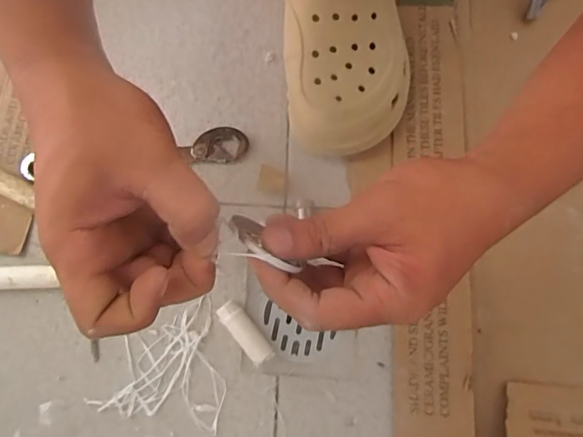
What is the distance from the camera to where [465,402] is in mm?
411

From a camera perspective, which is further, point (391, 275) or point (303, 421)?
point (303, 421)

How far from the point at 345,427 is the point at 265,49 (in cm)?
36.7

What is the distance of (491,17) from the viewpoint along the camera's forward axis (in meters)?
0.510

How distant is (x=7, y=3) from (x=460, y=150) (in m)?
0.385

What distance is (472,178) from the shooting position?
0.788ft

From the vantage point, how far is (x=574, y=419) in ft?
1.364

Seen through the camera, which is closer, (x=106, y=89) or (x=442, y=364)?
(x=106, y=89)

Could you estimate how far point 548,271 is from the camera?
0.462m

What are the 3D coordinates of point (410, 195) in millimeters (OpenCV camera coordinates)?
(57, -11, 237)

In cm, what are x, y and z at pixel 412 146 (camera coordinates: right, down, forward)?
(11.6, -6.9, 46.8)

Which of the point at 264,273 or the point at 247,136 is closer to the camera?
the point at 264,273

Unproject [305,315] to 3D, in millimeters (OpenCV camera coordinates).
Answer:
(7, 48, 237)

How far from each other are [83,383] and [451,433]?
312 millimetres

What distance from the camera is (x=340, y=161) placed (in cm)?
47.4

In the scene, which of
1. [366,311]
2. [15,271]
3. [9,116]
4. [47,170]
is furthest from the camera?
[9,116]

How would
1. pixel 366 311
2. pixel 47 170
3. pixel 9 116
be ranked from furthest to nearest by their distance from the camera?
pixel 9 116 → pixel 366 311 → pixel 47 170

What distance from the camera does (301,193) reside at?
455mm

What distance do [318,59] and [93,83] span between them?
25.2cm

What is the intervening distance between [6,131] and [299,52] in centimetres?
28.7

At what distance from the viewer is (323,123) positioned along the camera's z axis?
0.414m

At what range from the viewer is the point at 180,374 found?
0.411m

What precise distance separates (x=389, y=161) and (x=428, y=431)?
0.241m
